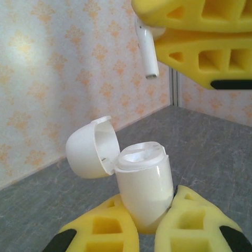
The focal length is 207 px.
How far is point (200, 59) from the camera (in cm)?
9.4
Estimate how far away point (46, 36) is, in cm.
54.0
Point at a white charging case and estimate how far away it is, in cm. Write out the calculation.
Position in the image: (144, 186)
Opposite edges: (82, 126), (169, 205)
Apparent size = √((169 - 82)² + (205 - 126)²) = 118 px
Actual size ≈ 4.2 cm
Distance = focal length · actual size / apparent size = 207 · 4.2 / 118 = 7.4 cm
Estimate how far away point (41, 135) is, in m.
0.601
